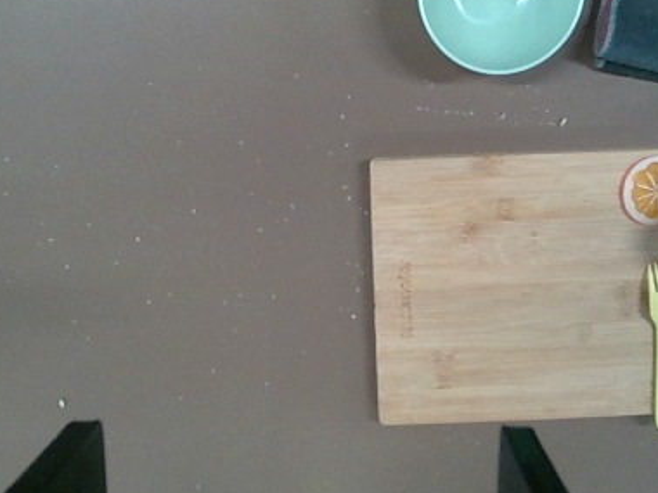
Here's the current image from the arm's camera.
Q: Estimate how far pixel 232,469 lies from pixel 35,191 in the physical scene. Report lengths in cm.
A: 30.5 centimetres
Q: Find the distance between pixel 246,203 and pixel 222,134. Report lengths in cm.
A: 6.1 centimetres
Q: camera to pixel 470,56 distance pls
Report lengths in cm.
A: 48.8 centimetres
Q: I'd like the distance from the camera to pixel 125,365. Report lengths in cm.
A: 60.9 centimetres
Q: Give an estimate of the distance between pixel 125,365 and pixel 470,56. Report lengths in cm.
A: 39.7 centimetres
